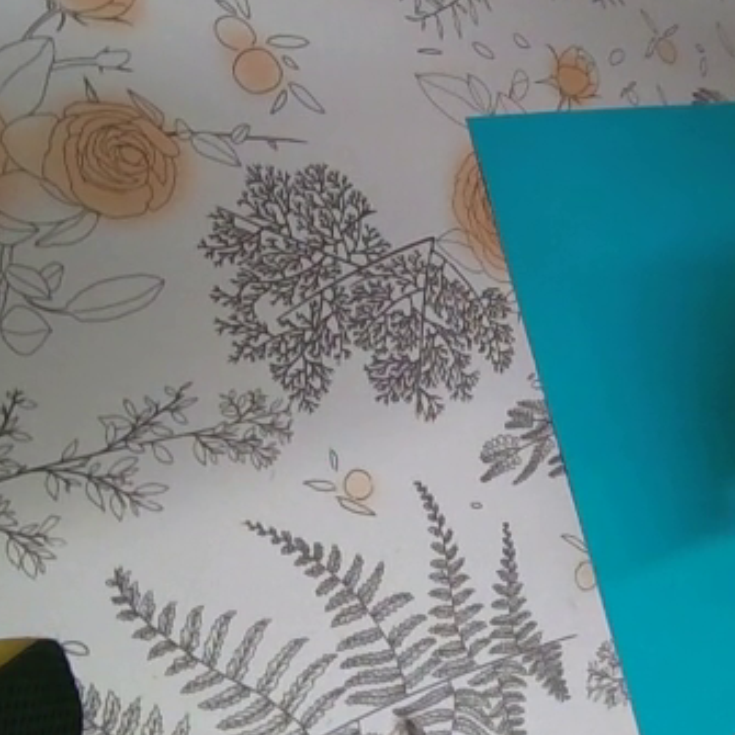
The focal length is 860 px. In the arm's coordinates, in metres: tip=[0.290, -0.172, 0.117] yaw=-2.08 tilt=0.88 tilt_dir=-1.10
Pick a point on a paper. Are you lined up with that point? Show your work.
Paper: at (716, 321)
Where the gripper would land, going straight down: (206, 629)
Gap right in the picture: about 0.163 m
Gap up in the picture: about 0.092 m
Picture right, in the arm's axes = (cos(yaw), sin(yaw)) = (cos(-2.08), sin(-2.08)) = (-0.487, -0.873)
Picture up, in the arm's axes = (-sin(yaw), cos(yaw)) = (0.873, -0.487)
Move = gap right * picture right + gap up * picture up = 0.163 * (-0.487, -0.873) + 0.092 * (0.873, -0.487) = (0.001, -0.187) m
Target = tip + move = (0.290, -0.172) + (0.001, -0.187) = (0.291, -0.359) m
Length of the move = sqrt(0.001^2 + (-0.187)^2) = 0.187 m
Lined up (within 0.02 m)? 0.187 >= 0.02, so no
